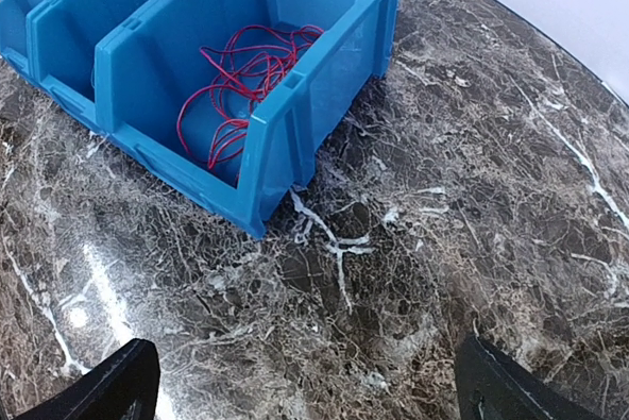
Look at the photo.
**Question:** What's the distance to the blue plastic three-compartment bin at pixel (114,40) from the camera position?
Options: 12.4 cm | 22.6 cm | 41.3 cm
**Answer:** 22.6 cm

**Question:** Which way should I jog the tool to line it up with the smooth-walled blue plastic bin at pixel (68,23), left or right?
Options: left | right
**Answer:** left

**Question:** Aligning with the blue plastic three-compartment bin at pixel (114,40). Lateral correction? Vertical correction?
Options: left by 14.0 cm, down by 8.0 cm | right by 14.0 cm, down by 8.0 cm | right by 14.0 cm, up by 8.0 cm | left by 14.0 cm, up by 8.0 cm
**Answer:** left by 14.0 cm, up by 8.0 cm

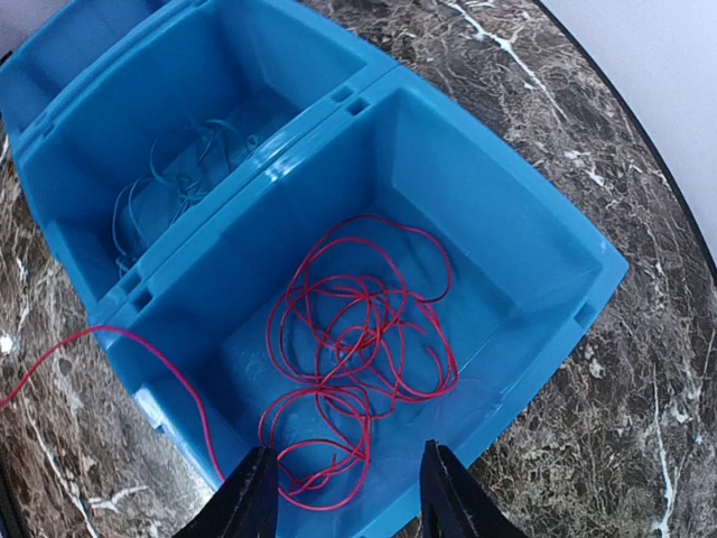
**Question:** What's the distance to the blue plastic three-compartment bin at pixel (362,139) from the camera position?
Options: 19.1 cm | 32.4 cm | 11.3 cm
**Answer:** 19.1 cm

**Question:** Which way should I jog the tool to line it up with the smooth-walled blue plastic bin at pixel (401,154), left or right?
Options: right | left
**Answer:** right

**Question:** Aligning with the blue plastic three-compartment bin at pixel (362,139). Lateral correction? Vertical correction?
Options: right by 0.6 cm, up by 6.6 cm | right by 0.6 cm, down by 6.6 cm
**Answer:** right by 0.6 cm, up by 6.6 cm

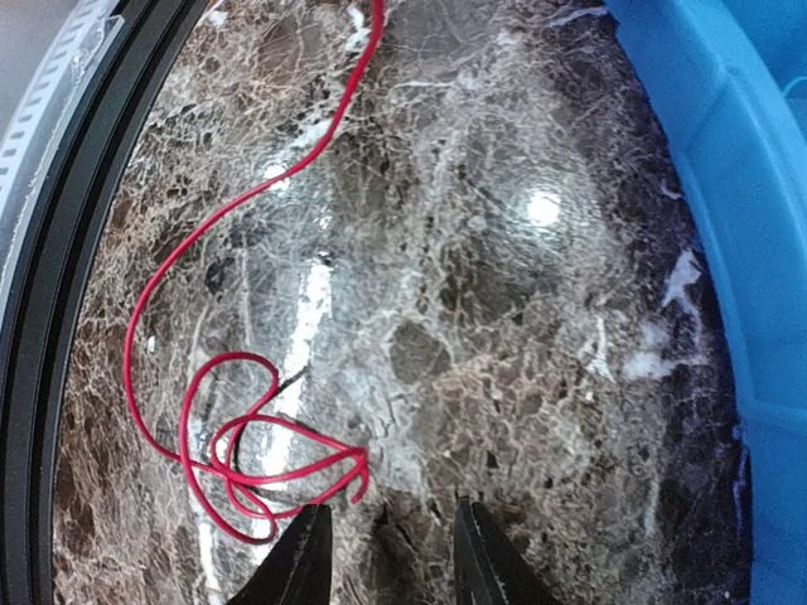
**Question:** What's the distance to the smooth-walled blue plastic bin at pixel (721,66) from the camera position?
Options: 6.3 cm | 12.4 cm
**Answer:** 6.3 cm

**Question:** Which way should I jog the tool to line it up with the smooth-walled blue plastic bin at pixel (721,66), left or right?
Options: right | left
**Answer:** right

